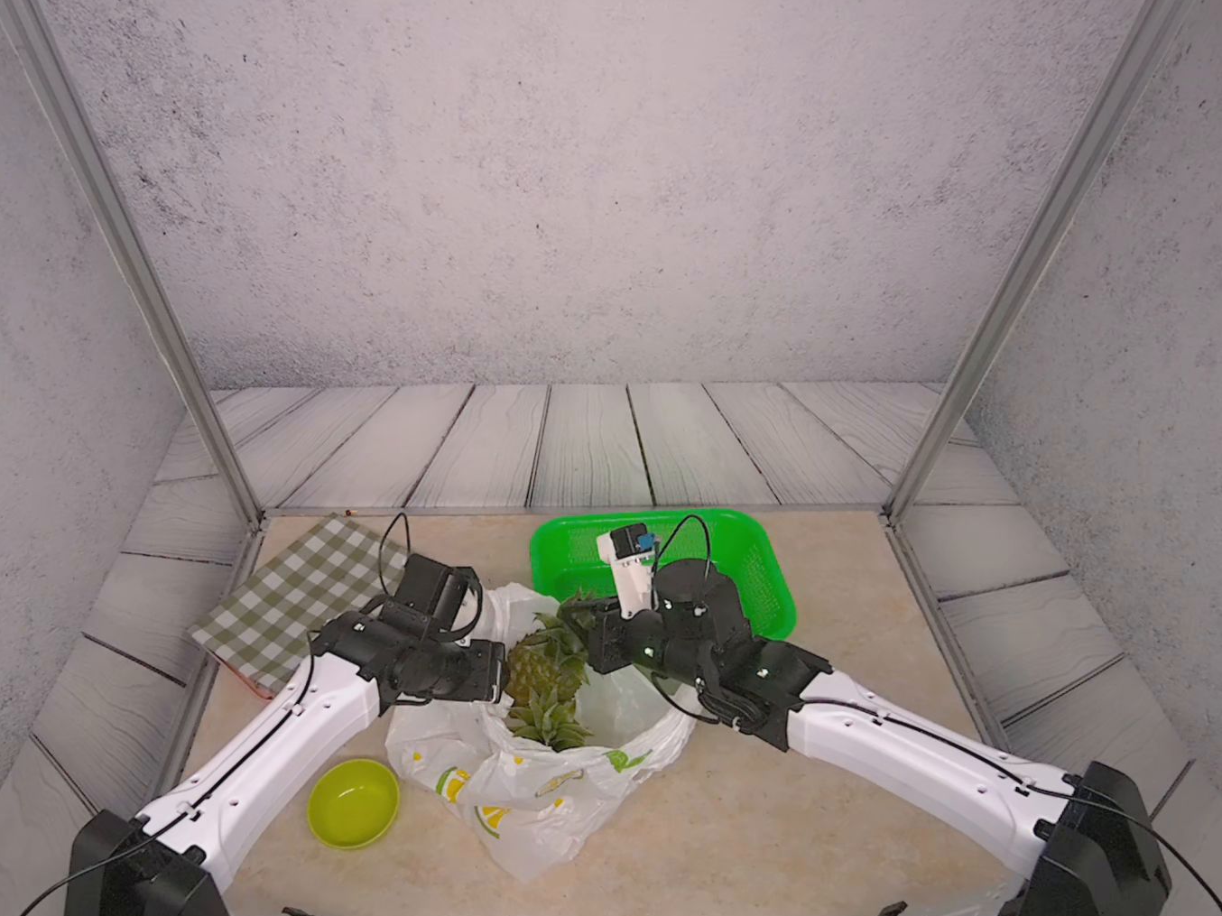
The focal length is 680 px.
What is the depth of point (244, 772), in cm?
46.4
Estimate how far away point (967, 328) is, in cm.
100.4
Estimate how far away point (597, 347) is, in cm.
103.9
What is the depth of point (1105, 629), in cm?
82.5
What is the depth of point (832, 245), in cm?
91.8
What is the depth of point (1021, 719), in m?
0.97
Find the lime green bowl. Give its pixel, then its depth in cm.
(354, 805), 86.3 cm
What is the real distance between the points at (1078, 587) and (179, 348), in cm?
126.6
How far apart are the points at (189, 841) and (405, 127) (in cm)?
79.5
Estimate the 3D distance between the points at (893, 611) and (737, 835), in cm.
47.3
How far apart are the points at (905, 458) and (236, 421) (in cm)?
114.2
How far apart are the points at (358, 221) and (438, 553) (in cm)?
52.0
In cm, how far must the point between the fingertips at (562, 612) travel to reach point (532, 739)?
14.3
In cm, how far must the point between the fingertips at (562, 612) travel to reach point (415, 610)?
20.2
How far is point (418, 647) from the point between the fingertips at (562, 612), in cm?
22.1
